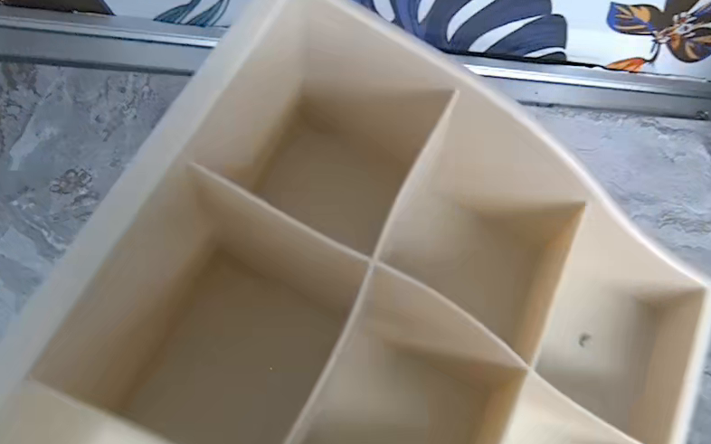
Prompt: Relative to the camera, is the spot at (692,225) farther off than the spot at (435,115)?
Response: yes

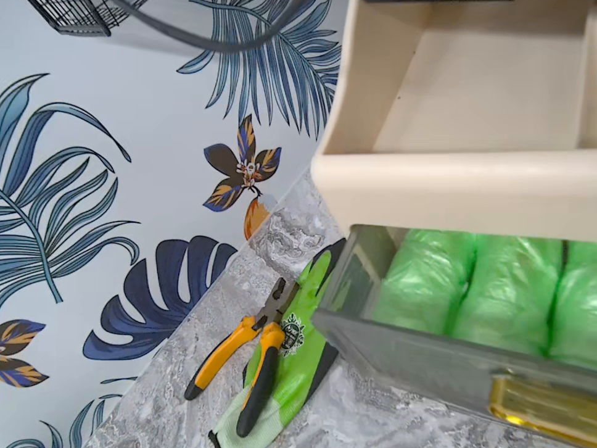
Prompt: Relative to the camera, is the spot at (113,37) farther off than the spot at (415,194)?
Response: yes

